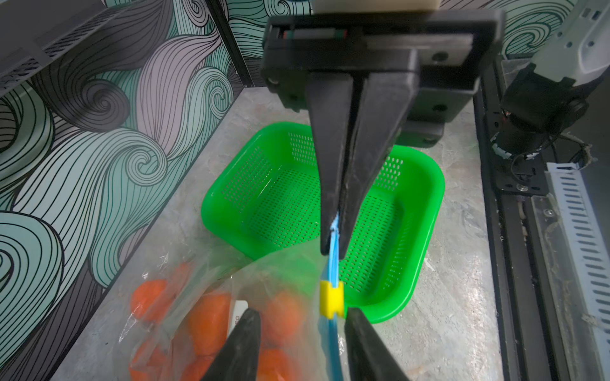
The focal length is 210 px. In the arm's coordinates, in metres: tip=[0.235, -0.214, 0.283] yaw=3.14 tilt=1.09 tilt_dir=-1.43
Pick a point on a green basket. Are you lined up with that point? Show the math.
Green basket: at (261, 201)
Where the gripper would land, going straight down: (351, 341)
Offset right in the image ≈ -0.169 m
Offset up in the image ≈ 0.254 m
Image right, in the arm's axes = (cos(yaw), sin(yaw)) = (cos(3.14), sin(3.14)) = (-1.000, 0.002)
Image up, in the arm's axes = (-sin(yaw), cos(yaw)) = (-0.002, -1.000)
Move = offset right × image right + offset up × image up = -0.169 × (-1.000, 0.002) + 0.254 × (-0.002, -1.000) = (0.168, -0.254) m
Goal = tip + move = (0.235, -0.214) + (0.168, -0.254) = (0.403, -0.468) m
Distance to move = √(0.168² + (-0.254)²) = 0.305 m
Lined up (within 0.02 m)? 0.305 ≥ 0.02, so no
